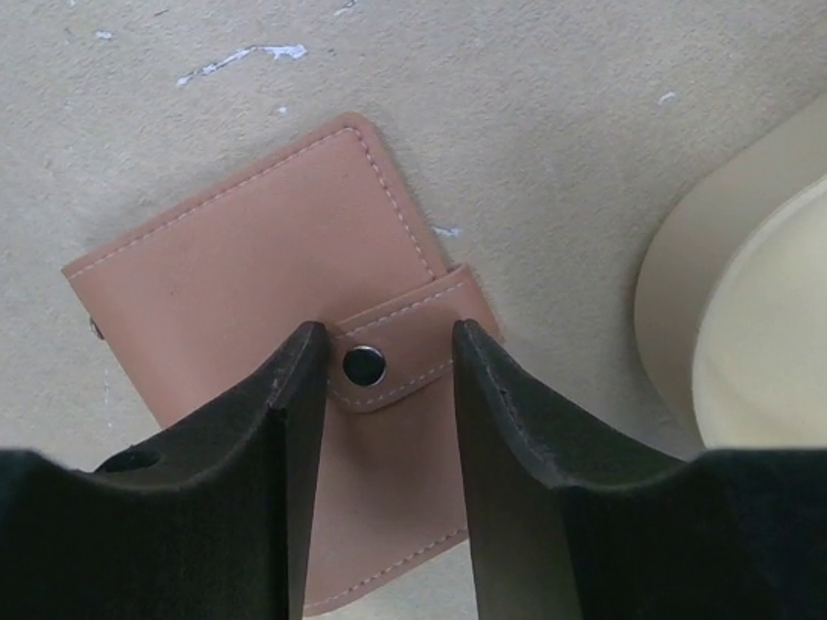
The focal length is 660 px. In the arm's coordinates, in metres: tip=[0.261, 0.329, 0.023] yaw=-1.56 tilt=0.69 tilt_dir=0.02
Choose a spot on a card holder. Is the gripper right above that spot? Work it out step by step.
Card holder: pixel (299, 246)
Going straight down, the gripper lands at: (387, 327)
Gap right in the image ≈ -0.021 m
Gap up in the image ≈ 0.019 m
Image right, in the arm's axes = (cos(yaw), sin(yaw)) = (cos(-1.56), sin(-1.56)) = (0.011, -1.000)
Image up, in the arm's axes = (-sin(yaw), cos(yaw)) = (1.000, 0.011)
Move = gap right × image right + gap up × image up = -0.021 × (0.011, -1.000) + 0.019 × (1.000, 0.011) = (0.019, 0.021) m
Goal = tip + move = (0.261, 0.329) + (0.019, 0.021) = (0.280, 0.350) m
Distance to move = √(0.019² + 0.021²) = 0.028 m
Lined up (within 0.02 m)? 0.028 ≥ 0.02, so no
